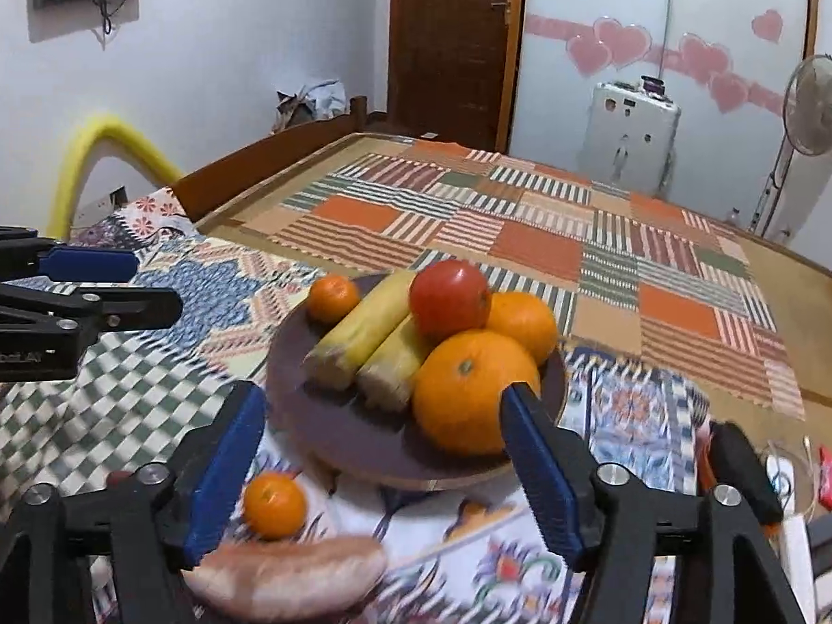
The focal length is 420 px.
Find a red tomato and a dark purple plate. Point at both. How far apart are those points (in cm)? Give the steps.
Red tomato: pixel (450, 293), depth: about 23.2 cm
Dark purple plate: pixel (370, 445), depth: about 22.7 cm
Offset in the image plane: about 9.6 cm
Depth offset = 23.2 - 22.7 = 0.5 cm
Distance = sqrt(offset in the image plane^2 + depth offset^2) = sqrt(9.6^2 + 0.5^2) = 9.6 cm
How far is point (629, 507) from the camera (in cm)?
6.1
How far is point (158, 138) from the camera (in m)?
1.333
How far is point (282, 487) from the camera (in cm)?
18.6
